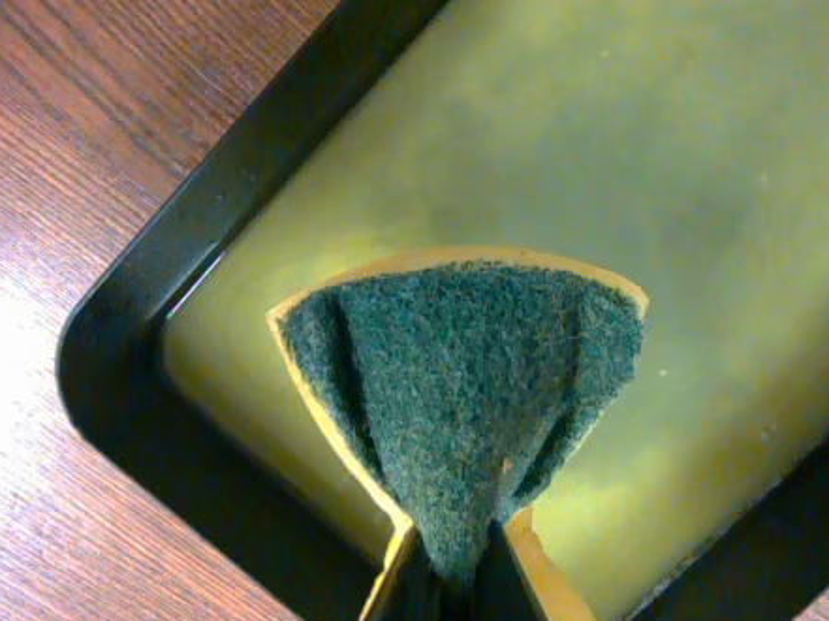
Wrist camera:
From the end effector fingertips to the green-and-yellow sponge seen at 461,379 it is 3.0 centimeters.
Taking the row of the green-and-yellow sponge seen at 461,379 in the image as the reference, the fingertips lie below it.
